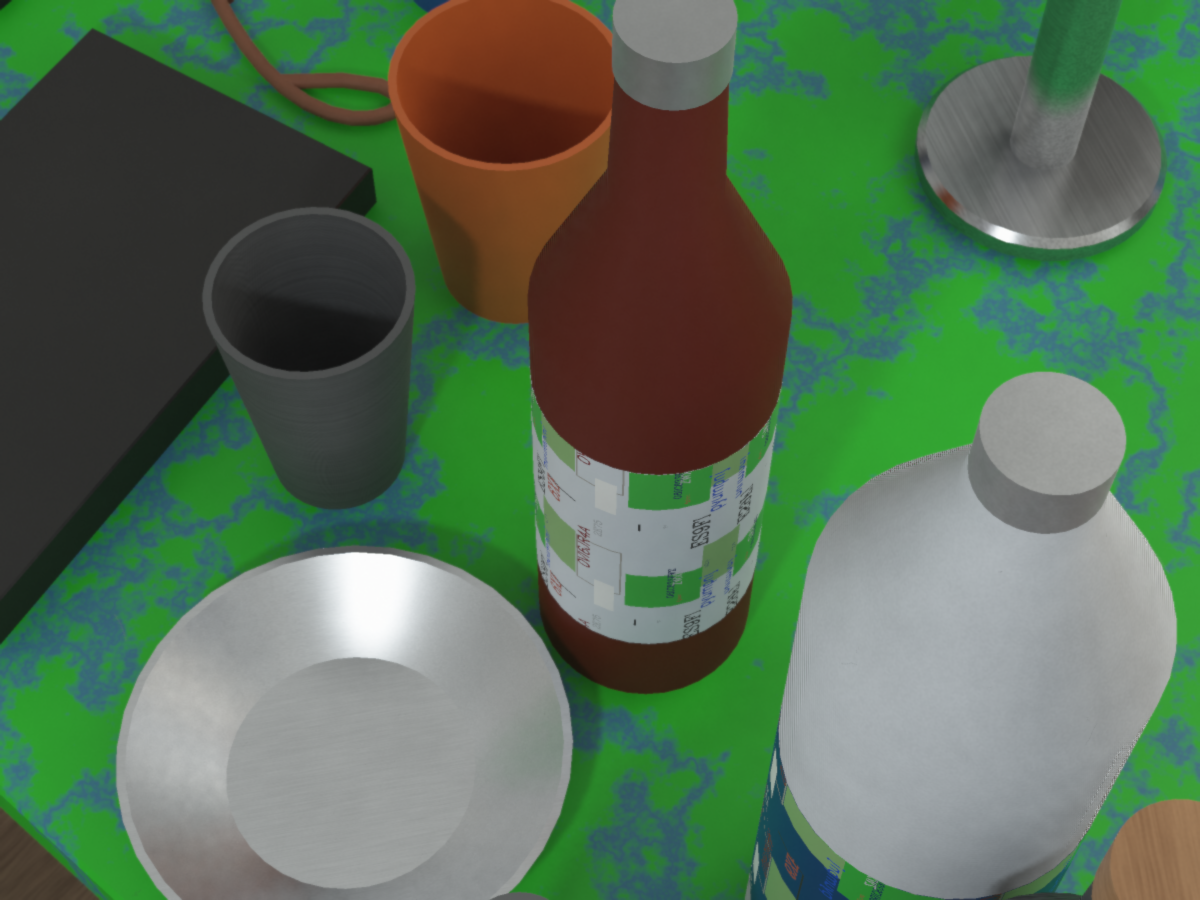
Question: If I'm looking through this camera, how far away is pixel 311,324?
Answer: 76.9 centimeters

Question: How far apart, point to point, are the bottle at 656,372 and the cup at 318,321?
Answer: 22.4 centimeters

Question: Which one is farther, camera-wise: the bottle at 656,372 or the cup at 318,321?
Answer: The cup

